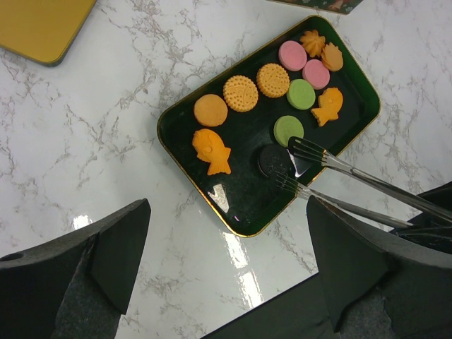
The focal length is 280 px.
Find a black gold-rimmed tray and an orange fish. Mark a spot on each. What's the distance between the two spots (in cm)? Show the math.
Black gold-rimmed tray: pixel (240, 212), depth: about 34.9 cm
Orange fish: pixel (212, 150), depth: about 32.9 cm
Difference in the image plane: about 8.4 cm
Depth difference = 34.9 - 32.9 = 2.0 cm
Distance = sqrt(difference in the image plane^2 + depth difference^2) = sqrt(8.4^2 + 2.0^2) = 8.6 cm
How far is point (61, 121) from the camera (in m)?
0.30
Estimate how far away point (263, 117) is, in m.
0.37
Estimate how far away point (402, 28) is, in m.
0.50
